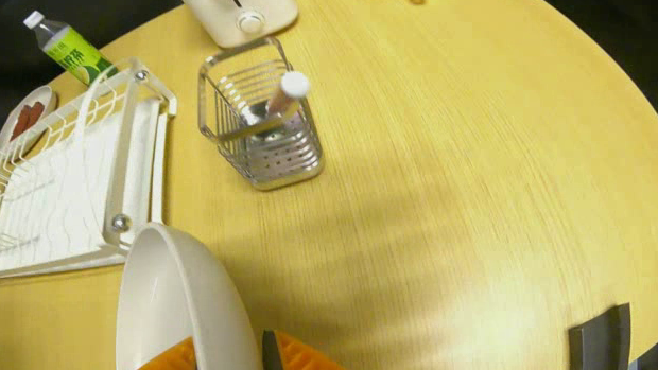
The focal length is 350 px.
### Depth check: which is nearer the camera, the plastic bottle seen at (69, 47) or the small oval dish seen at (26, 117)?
The plastic bottle is nearer.

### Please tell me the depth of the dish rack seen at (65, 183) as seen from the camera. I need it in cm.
Estimated at 36.8 centimeters.

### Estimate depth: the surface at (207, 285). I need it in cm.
11.4 centimeters from the camera.

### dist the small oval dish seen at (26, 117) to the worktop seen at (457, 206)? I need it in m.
Just about 0.776 meters.

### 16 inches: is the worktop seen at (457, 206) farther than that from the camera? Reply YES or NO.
NO

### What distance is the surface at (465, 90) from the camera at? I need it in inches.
It's about 11.5 inches away.

